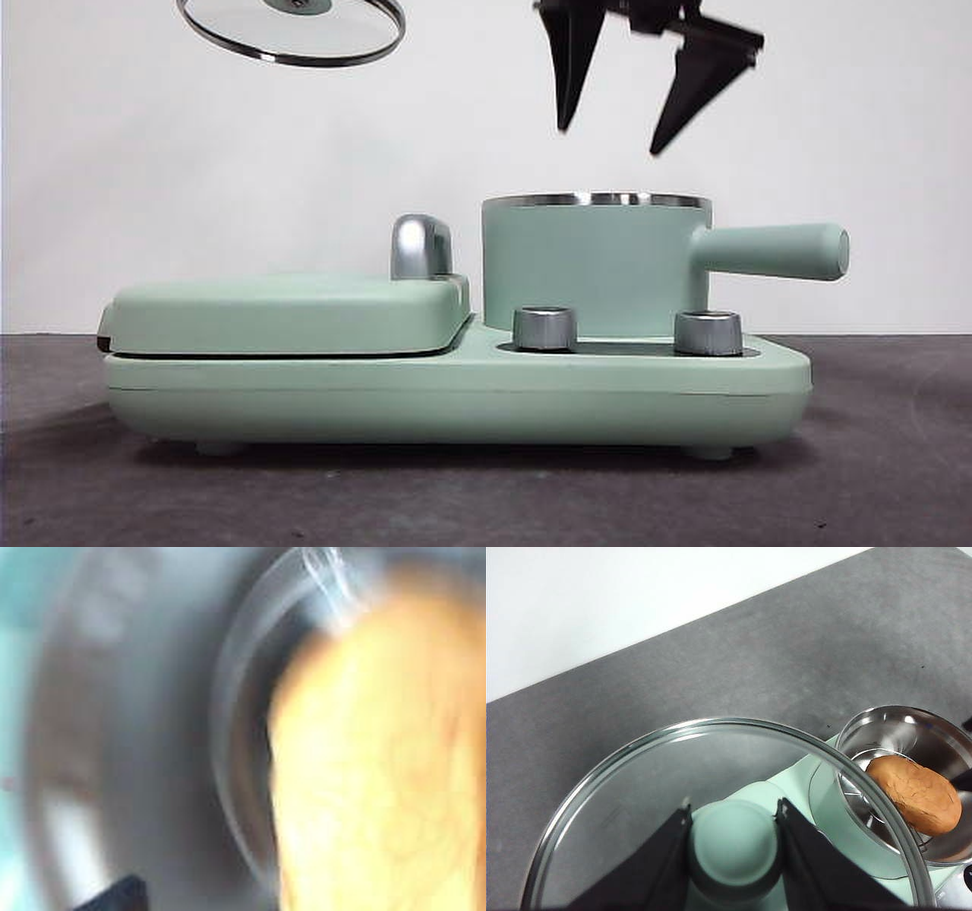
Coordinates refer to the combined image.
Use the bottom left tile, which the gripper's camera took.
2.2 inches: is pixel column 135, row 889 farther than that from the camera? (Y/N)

Y

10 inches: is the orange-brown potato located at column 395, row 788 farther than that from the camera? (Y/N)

N

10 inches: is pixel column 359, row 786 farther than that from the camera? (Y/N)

N

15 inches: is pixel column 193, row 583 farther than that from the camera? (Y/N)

N

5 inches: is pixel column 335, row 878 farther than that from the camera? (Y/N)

Y

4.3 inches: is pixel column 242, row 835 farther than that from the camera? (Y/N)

Y

